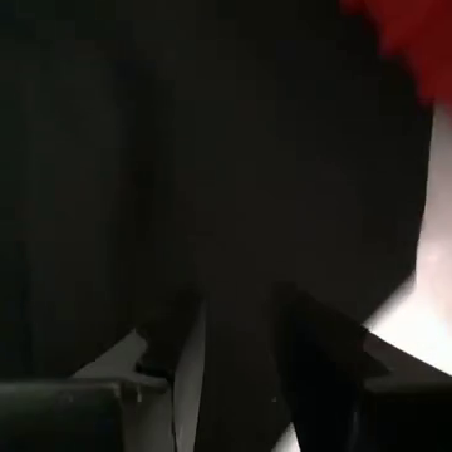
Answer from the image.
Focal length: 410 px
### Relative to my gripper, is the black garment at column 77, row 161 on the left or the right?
Looks like left.

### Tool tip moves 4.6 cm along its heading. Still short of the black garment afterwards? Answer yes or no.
yes

